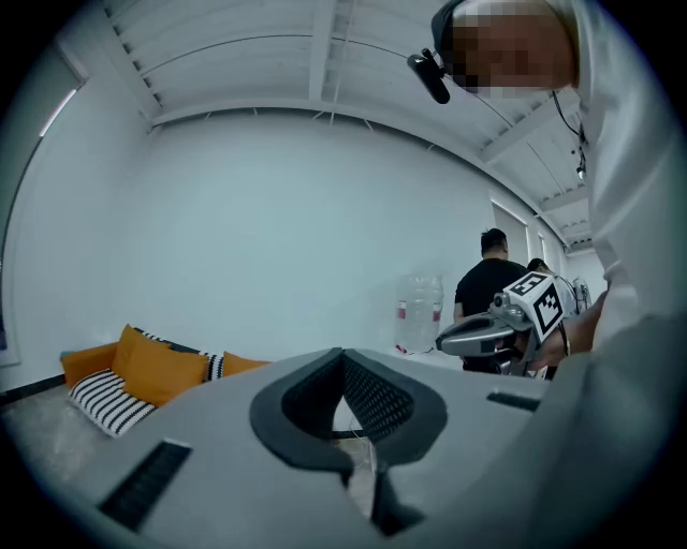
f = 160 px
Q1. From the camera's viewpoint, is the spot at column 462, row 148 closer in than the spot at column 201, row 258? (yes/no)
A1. no

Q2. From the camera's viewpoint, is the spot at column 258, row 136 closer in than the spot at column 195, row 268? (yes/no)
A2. no

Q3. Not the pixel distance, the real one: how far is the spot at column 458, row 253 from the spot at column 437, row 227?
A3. Roughly 1.1 ft in a straight line.

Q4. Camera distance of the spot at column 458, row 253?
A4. Roughly 4.4 ft from the viewpoint.

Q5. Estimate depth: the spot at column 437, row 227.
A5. Approximately 4.3 ft.

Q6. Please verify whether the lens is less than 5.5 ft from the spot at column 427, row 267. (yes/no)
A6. yes

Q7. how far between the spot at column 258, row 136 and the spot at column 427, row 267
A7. 6.2 ft or so.

